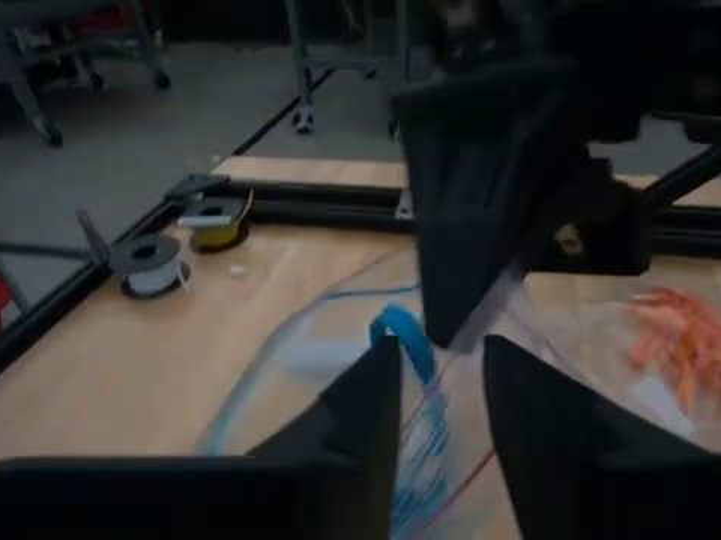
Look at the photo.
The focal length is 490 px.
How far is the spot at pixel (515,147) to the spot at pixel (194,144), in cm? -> 279.8 centimeters
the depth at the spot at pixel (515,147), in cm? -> Close to 13.2 centimeters.
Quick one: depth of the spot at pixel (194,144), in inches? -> The camera is 106.1 inches from the spot at pixel (194,144).
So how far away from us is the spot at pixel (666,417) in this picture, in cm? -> Its depth is about 30.0 centimeters.
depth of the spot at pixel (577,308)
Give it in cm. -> 41.2 centimeters, roughly.
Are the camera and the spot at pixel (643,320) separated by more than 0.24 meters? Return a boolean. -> True
